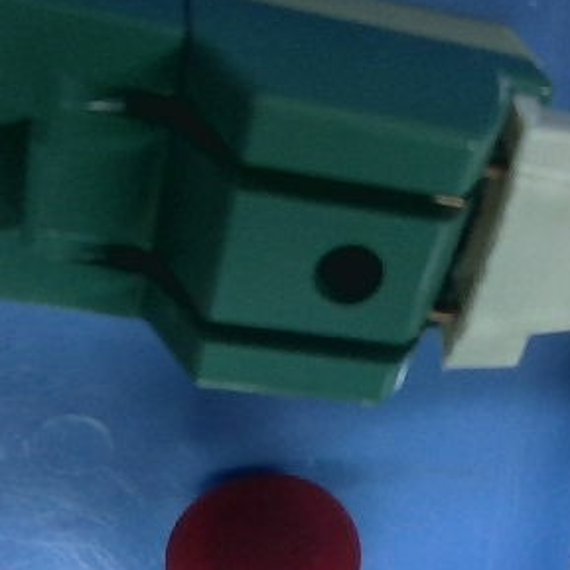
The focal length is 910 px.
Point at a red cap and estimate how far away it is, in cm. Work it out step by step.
Position in the image: (267, 549)
Edges: (166, 559), (359, 559)
Apparent size = 359 - 166 = 193 px
Physical size ≈ 3.7 cm
Depth = focal length * physical size / apparent size = 910 * 3.7 / 193 = 17.4 cm
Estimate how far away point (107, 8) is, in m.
0.107
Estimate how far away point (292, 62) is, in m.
0.107
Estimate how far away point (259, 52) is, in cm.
10.7
